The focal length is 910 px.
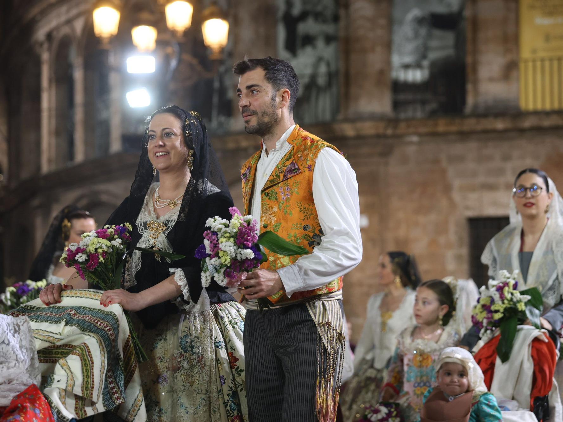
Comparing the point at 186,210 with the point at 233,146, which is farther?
the point at 233,146

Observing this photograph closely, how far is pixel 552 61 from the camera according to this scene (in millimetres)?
15792

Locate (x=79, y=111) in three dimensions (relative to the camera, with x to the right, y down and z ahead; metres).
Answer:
(-4.92, -2.44, 22.17)

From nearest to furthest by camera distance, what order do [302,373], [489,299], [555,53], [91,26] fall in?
[302,373], [489,299], [555,53], [91,26]

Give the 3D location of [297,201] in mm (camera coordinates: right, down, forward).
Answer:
(73, -43, 4085)

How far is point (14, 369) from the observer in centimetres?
418

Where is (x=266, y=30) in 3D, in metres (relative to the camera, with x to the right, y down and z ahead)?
(-0.29, -3.49, 17.47)

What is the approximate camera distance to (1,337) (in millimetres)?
4241

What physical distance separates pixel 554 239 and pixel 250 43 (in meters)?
11.9

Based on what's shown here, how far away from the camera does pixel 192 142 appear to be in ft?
15.9

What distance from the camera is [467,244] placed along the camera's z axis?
15.7m

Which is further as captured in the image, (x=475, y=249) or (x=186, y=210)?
(x=475, y=249)

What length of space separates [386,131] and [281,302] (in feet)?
40.7

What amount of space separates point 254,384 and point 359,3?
13.5 metres

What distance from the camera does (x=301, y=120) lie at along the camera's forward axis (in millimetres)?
17481

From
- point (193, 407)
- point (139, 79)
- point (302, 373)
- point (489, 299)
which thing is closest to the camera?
point (302, 373)

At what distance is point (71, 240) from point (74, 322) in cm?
330

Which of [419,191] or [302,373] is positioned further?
[419,191]

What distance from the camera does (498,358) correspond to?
6.22 m

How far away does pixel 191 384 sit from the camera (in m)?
4.69

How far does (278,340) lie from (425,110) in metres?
13.3

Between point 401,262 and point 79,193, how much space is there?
13231 mm

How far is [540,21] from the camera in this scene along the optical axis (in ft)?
52.3
